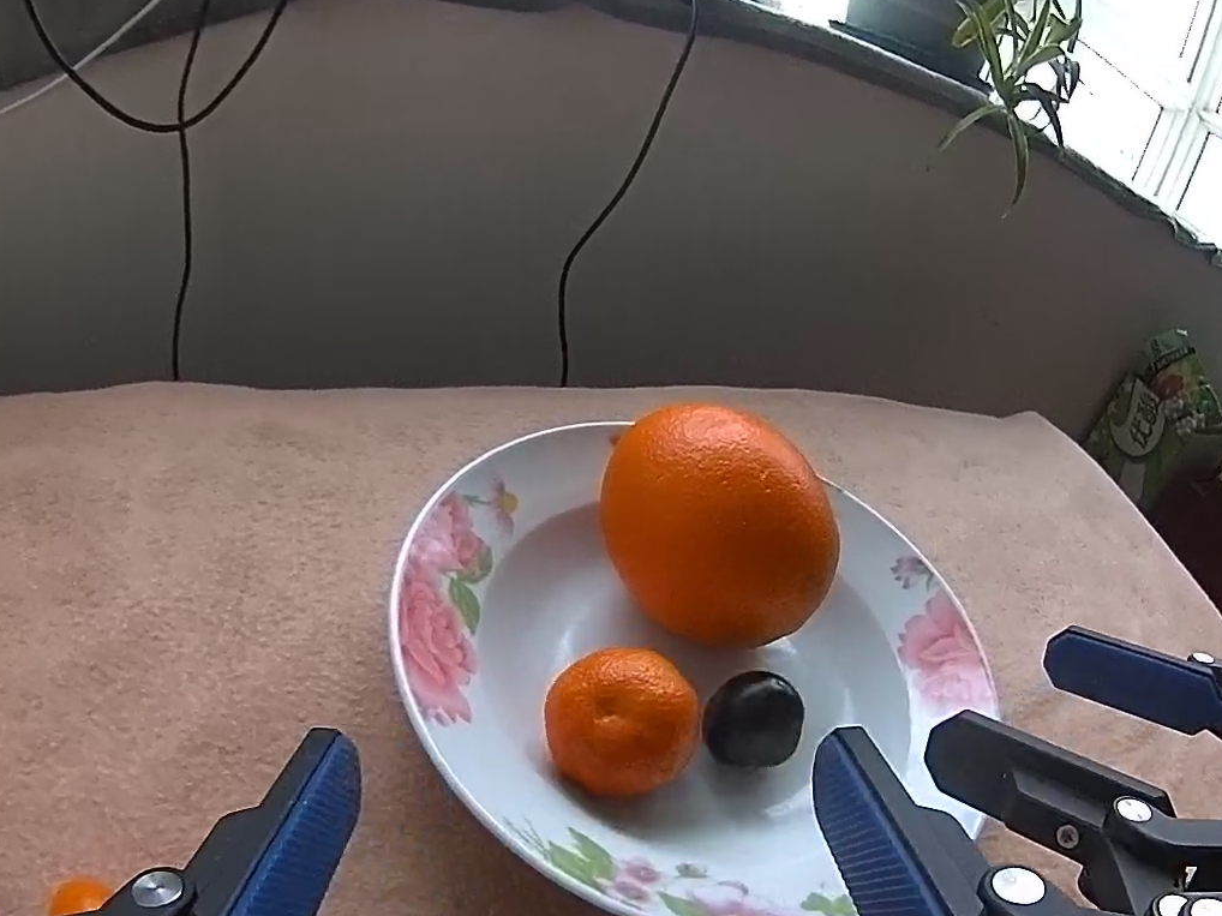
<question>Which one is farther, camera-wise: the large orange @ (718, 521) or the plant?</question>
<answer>The plant.</answer>
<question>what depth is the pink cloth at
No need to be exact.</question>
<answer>17 cm.</answer>
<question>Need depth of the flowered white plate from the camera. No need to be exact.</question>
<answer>21 cm.</answer>
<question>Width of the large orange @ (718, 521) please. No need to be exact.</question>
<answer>7 cm.</answer>
